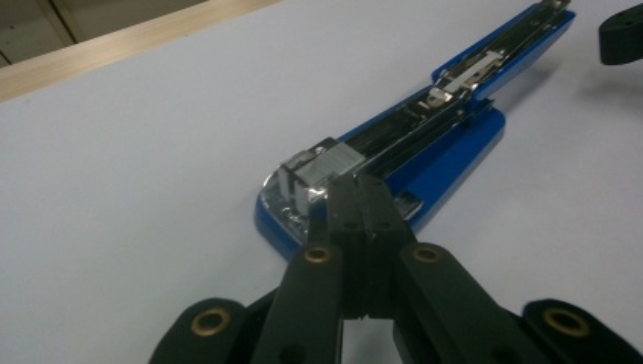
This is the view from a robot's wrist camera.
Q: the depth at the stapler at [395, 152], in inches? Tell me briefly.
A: The stapler at [395, 152] sits about 5.2 inches away.
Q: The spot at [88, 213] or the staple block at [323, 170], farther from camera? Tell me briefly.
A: The spot at [88, 213] is farther.
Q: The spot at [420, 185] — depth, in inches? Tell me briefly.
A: Close to 5.5 inches.
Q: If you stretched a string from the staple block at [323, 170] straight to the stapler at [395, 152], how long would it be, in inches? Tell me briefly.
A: Somewhere around 1.8 inches.
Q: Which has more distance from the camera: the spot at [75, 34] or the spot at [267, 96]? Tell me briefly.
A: It would be the spot at [75, 34].
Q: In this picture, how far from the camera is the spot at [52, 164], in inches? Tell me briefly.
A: The spot at [52, 164] sits about 6.5 inches away.
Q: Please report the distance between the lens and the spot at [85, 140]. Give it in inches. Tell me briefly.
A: Estimated at 6.9 inches.
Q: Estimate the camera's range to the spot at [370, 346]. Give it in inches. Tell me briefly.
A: It's roughly 4.3 inches from the lens.
